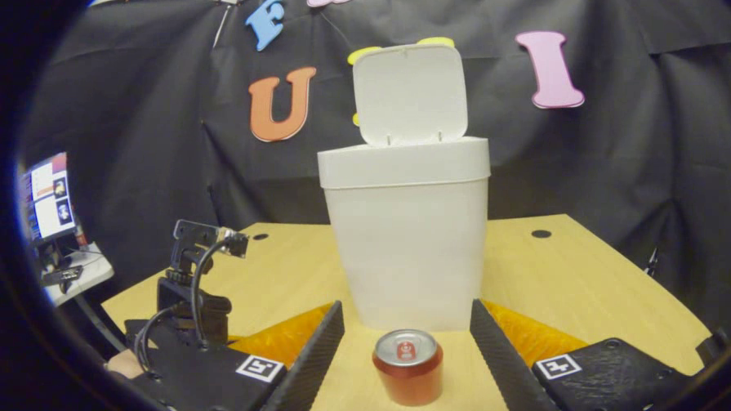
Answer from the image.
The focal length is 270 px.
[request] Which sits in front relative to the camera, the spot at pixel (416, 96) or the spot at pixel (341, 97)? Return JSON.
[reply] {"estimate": "spot at pixel (416, 96)"}
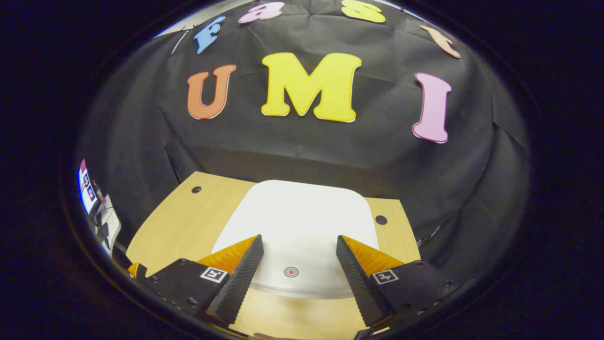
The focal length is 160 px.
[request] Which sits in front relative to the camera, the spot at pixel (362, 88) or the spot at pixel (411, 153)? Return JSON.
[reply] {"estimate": "spot at pixel (362, 88)"}
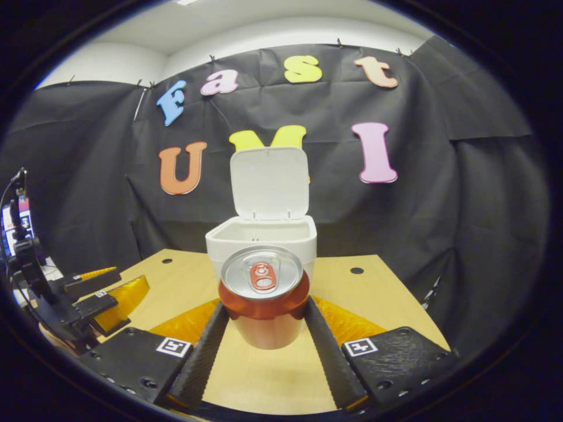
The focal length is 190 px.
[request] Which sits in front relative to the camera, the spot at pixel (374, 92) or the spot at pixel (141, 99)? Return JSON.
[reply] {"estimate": "spot at pixel (374, 92)"}
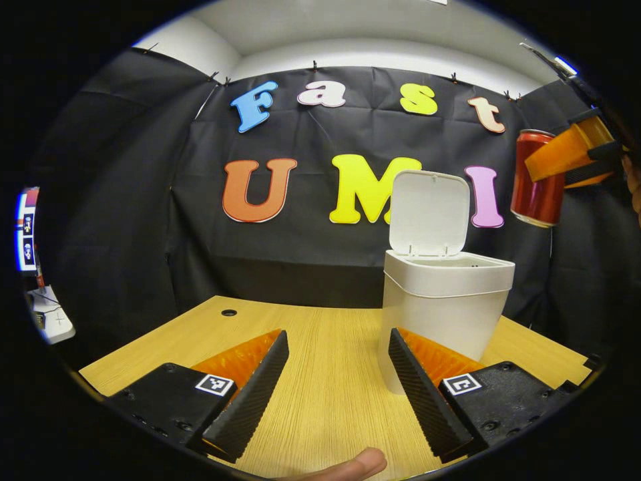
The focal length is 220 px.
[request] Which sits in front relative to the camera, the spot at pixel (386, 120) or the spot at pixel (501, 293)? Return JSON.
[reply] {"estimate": "spot at pixel (501, 293)"}
